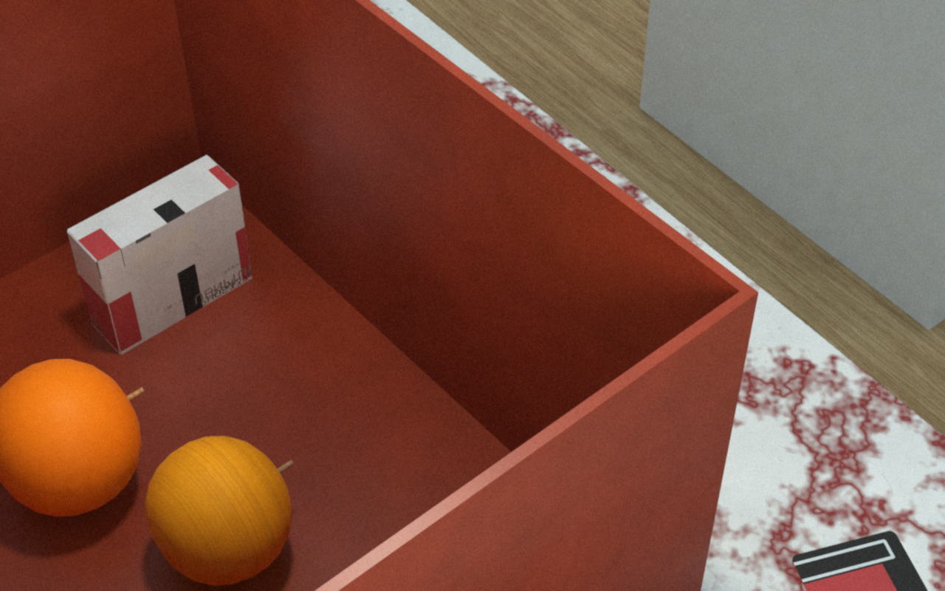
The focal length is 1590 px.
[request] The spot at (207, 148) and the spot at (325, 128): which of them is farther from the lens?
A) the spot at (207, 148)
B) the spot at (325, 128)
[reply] A
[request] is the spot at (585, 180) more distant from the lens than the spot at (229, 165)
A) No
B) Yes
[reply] A
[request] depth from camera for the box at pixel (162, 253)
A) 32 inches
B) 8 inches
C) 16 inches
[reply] A
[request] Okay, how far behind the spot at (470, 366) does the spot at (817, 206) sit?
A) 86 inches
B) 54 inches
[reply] B
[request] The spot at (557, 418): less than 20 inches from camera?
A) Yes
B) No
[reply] B
